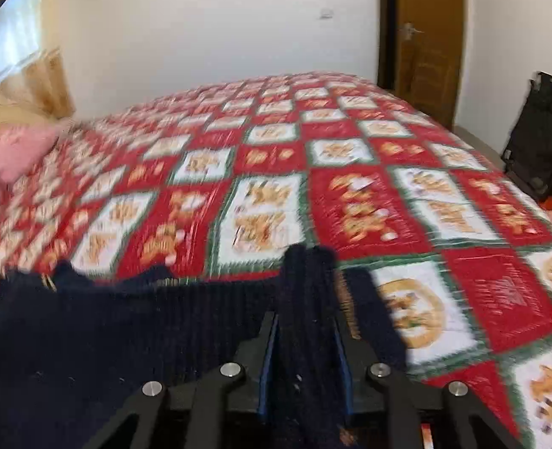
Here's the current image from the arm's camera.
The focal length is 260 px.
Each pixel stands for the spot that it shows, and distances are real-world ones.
What is the Euclidean distance between the spot at pixel (332, 244) and the spot at pixel (341, 109)? approx. 40.8 centimeters
What is the Euclidean distance between the spot at pixel (477, 174) and the spot at pixel (181, 83)? approx. 197.9 centimeters
What is the Euclidean distance between the spot at pixel (188, 145) and the spot at pixel (175, 79)? approx. 167.6 centimeters
Need depth of the spot at pixel (332, 244) from the camera. approx. 20.5 centimeters
Can you tell how far the spot at pixel (341, 109) is from the camera? approx. 50.3 centimeters
Is the spot at pixel (188, 145) less than 33 centimeters from the camera? no
What's farther from the viewpoint: the spot at pixel (181, 83) or the spot at pixel (477, 174)? the spot at pixel (181, 83)
